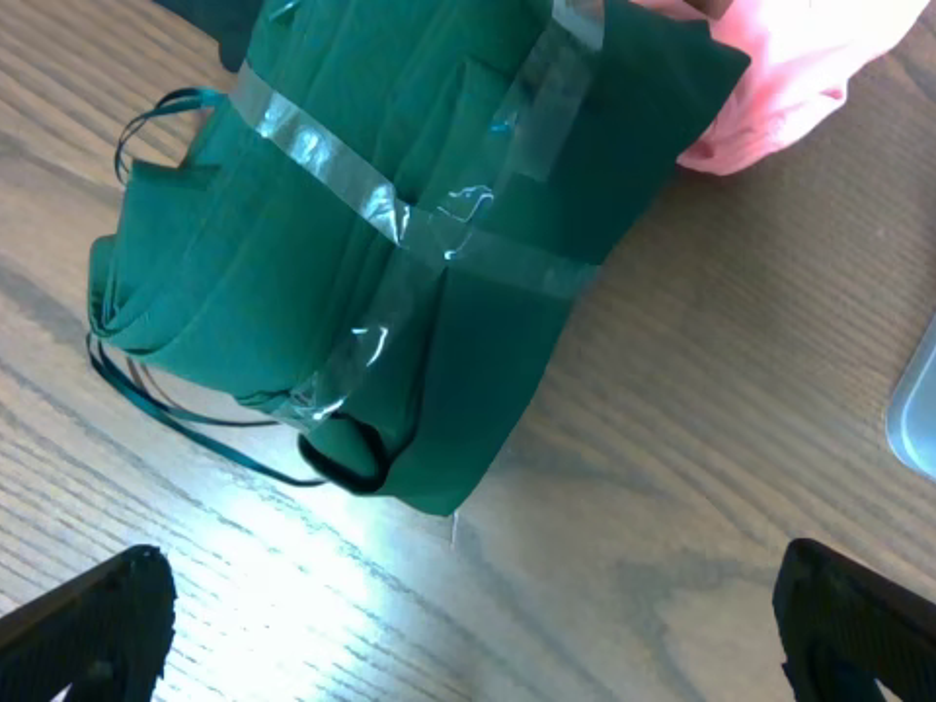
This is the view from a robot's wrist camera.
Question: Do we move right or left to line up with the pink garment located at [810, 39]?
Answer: Hmm, right.

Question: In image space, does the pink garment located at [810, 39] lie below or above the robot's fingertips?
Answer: The pink garment located at [810, 39] appears above the robot's fingertips in the picture.

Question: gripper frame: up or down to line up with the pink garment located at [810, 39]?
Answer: Move the gripper up.

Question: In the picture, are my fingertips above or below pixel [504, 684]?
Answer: The fingertips appear above pixel [504, 684] in the picture.

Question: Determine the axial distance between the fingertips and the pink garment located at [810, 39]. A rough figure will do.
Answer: Roughly 16 cm.

